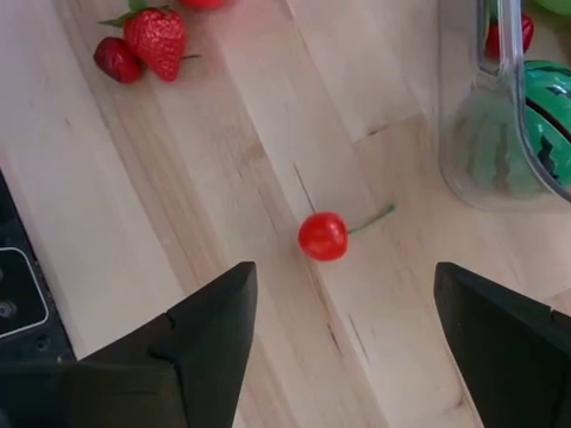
Current distance from fingertips to the cherry located at (324,235)?
Roughly 3 inches.

